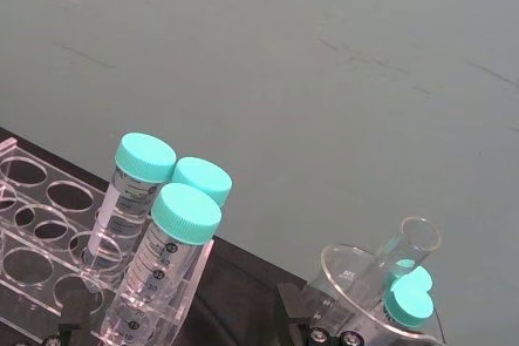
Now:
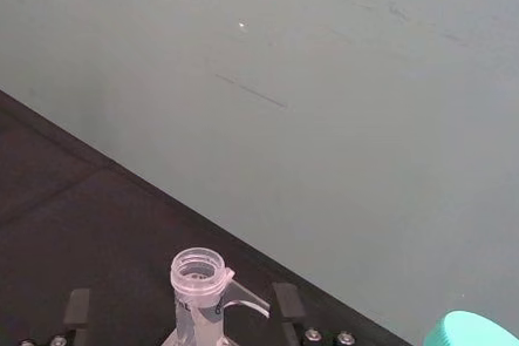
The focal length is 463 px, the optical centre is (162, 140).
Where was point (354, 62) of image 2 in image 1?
[164, 29]
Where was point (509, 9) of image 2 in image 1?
out of view
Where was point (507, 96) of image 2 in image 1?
[272, 54]
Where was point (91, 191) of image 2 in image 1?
out of view
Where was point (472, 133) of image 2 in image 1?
[252, 84]
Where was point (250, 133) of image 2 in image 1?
[85, 93]
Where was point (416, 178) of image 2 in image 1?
[217, 123]
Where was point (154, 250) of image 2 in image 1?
out of view
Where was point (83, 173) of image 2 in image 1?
out of view
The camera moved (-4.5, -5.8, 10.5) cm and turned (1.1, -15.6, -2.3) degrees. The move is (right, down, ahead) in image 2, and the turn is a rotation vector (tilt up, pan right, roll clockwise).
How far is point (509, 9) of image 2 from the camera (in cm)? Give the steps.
In image 1: out of view, so can't triangulate
Depth ~ 50.8 cm
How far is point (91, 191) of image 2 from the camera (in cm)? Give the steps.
In image 1: out of view, so can't triangulate
Depth ~ 35.9 cm
